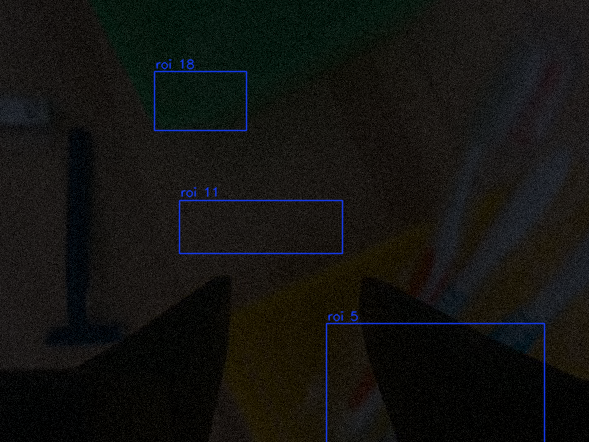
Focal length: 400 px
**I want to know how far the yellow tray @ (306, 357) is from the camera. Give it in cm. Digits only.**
19.0

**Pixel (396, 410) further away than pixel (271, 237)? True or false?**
false

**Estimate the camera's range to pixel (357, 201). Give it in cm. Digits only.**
20.9

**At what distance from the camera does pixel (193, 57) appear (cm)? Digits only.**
21.2

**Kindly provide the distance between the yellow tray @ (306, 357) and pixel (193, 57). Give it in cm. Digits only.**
16.7

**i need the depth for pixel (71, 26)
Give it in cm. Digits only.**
21.6

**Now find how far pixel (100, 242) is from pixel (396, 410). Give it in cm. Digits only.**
17.8

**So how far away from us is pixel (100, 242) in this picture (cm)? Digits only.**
20.7

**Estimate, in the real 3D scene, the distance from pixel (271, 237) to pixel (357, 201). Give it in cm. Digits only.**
4.8

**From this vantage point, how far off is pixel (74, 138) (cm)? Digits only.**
20.3

